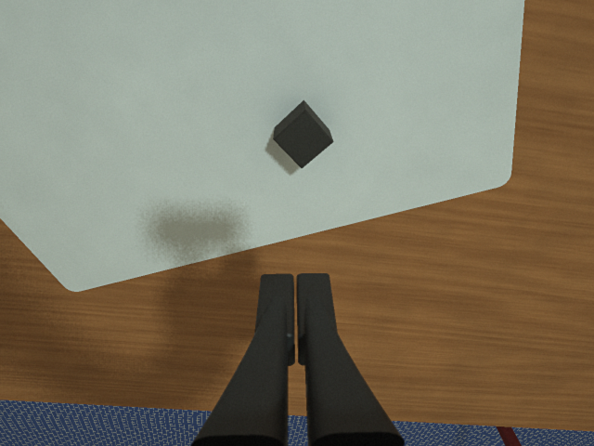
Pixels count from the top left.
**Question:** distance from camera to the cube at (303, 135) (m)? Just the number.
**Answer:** 0.189

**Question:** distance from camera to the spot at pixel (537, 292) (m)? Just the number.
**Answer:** 0.300

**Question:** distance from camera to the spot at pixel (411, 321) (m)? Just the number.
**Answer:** 0.318

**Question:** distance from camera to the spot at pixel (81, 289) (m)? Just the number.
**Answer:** 0.285

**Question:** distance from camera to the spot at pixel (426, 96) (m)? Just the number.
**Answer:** 0.203

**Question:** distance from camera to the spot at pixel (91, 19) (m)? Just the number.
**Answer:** 0.178

